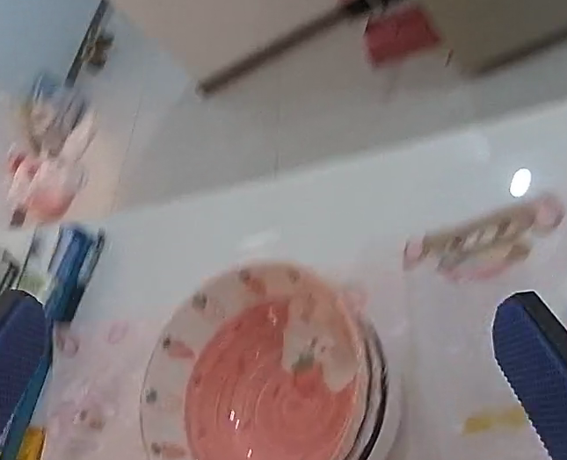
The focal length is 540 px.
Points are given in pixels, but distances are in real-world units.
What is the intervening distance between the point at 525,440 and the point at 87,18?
3608 millimetres

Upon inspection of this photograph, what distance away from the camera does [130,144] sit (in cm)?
218.9

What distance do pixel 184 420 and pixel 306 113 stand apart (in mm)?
1403

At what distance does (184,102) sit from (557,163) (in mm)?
1928

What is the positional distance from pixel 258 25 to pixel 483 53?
2.651 ft

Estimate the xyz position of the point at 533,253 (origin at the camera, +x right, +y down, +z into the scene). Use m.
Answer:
(0.134, 0.016, 0.270)

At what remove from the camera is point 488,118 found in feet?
3.90

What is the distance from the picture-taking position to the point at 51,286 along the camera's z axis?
1.536ft

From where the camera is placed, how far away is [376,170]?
0.36m

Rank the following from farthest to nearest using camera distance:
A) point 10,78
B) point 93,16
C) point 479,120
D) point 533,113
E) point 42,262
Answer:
point 93,16 > point 10,78 > point 479,120 > point 42,262 > point 533,113

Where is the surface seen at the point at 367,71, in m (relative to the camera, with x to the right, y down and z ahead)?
(0.247, -0.458, 1.516)

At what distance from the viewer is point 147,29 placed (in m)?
1.74

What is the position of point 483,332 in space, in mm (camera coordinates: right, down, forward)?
(105, 57, 268)

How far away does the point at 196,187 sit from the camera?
1751mm

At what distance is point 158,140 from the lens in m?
2.06

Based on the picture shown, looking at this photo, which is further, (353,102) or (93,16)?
(93,16)

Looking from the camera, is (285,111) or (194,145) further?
(194,145)

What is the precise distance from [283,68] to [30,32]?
1.89 m

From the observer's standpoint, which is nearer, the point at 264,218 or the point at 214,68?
the point at 264,218

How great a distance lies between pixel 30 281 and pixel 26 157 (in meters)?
2.26

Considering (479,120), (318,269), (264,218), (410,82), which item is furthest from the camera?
(410,82)

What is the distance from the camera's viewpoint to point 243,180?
1.62 metres

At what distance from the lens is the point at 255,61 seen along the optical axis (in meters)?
1.84
